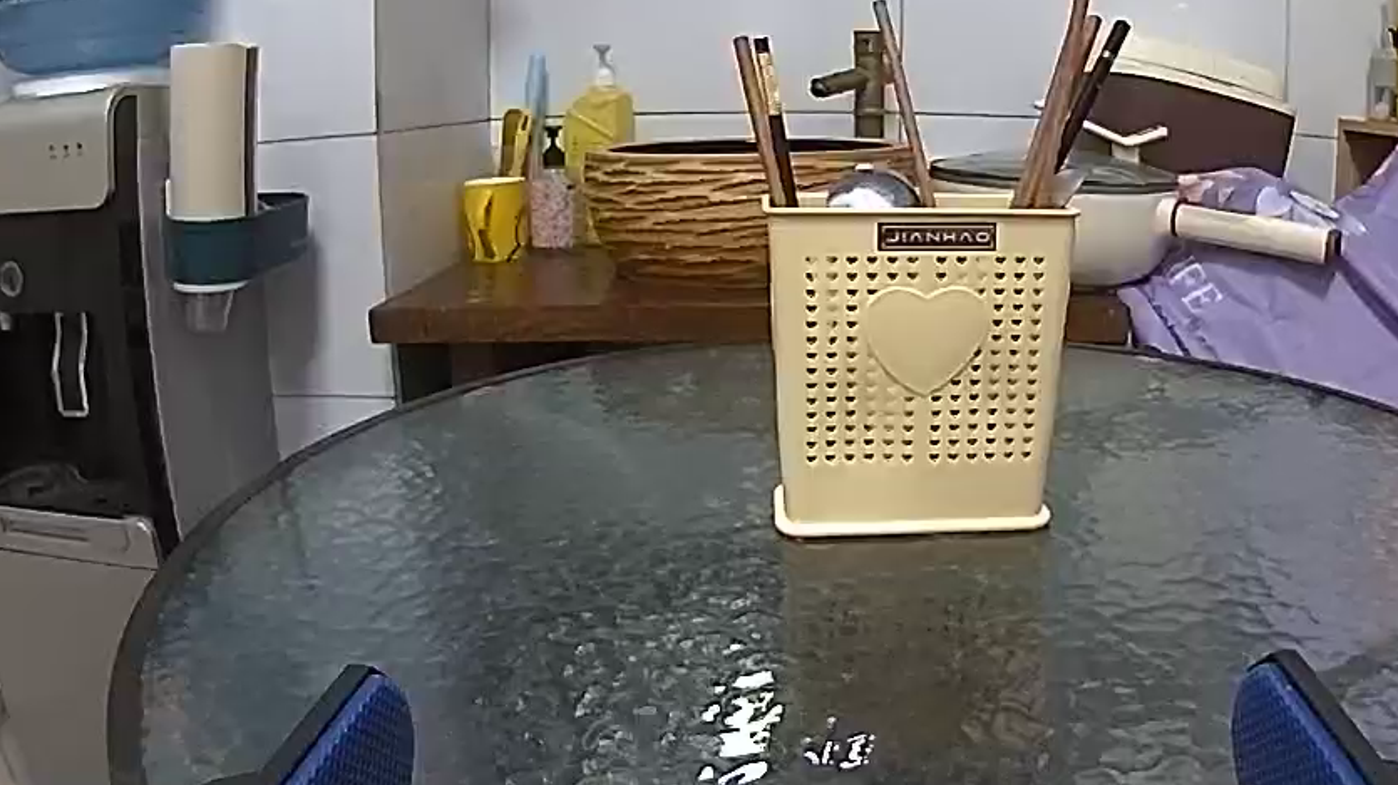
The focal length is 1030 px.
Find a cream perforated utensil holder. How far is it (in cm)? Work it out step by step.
Pixel: (914, 328)
Opposite edges: (922, 211), (922, 533)
Apparent size = 533 − 211 = 322 px
Real size ≈ 15.2 cm
Depth = focal length × real size / apparent size = 1030 × 15.2 / 322 = 48.6 cm
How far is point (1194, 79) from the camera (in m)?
1.193
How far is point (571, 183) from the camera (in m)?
1.291
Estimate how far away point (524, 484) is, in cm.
54.4
